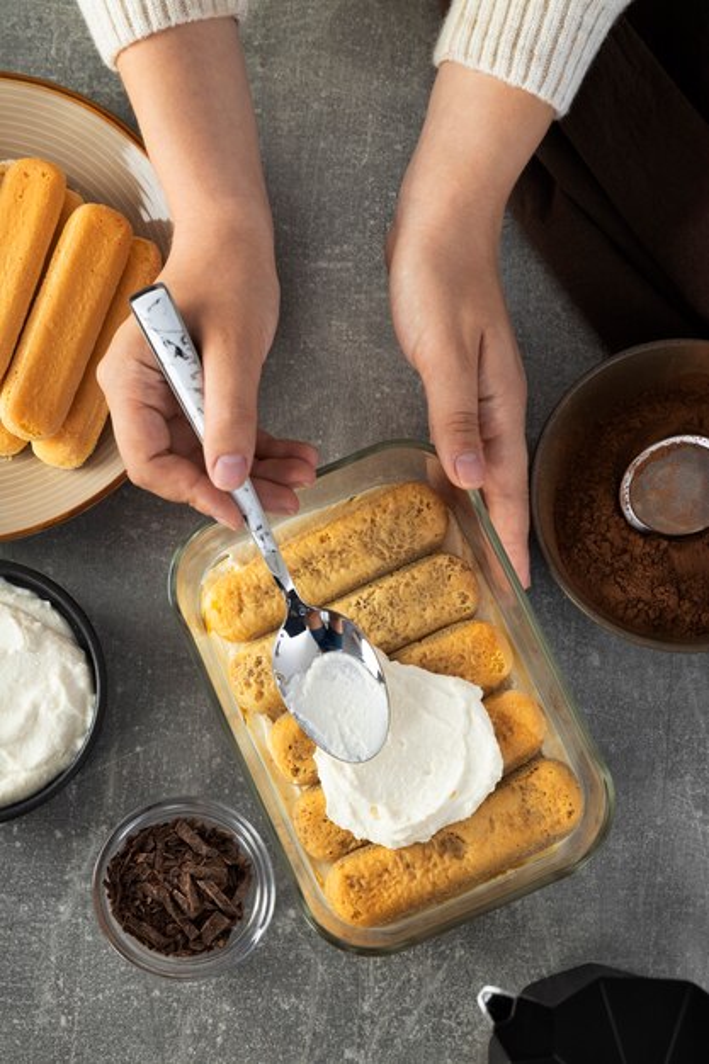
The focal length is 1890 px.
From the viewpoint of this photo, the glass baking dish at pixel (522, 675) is 75.6 cm away.
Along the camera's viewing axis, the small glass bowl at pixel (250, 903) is 77.0 cm out.
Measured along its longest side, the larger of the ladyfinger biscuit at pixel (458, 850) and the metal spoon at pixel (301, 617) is the metal spoon.
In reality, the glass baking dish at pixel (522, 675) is 12.8 cm wide.
